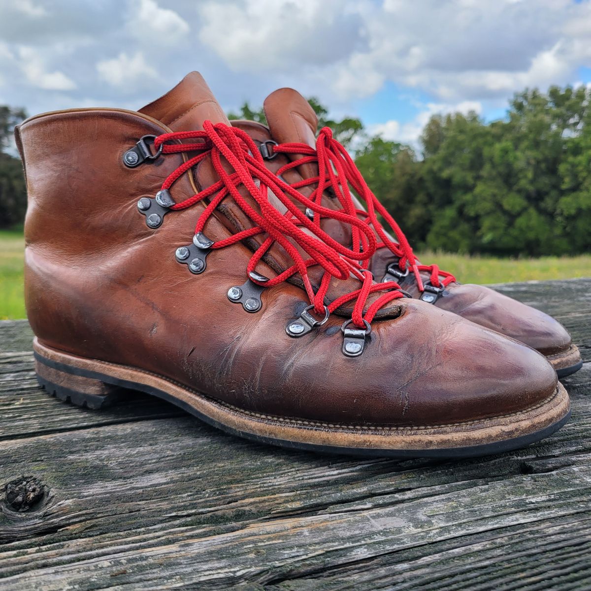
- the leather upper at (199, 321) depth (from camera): 46.9 centimeters
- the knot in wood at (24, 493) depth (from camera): 39.7 centimeters
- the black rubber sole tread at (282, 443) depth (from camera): 43.6 centimeters
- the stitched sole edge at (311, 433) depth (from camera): 43.2 centimeters
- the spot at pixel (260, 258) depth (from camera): 47.3 centimeters
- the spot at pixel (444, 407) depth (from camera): 41.7 centimeters
